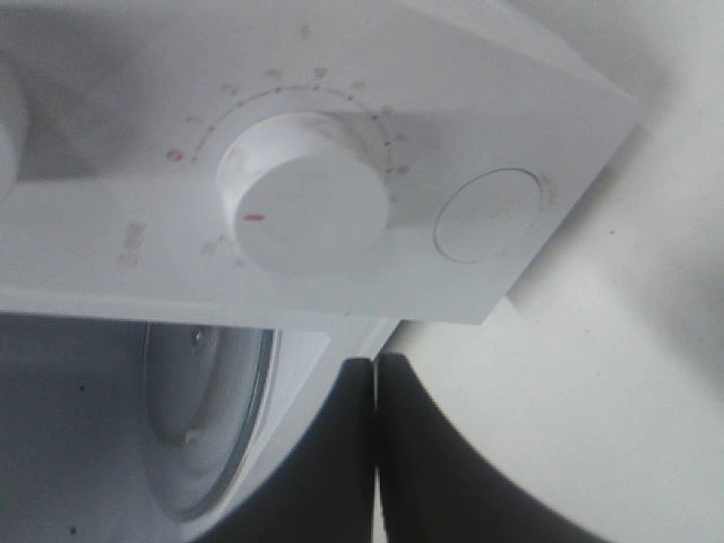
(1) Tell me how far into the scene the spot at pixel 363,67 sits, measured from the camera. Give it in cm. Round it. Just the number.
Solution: 12
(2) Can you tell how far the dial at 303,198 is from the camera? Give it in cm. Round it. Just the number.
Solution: 12
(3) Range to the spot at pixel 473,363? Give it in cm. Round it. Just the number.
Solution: 23
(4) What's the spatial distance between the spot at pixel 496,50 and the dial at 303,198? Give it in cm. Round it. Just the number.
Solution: 6
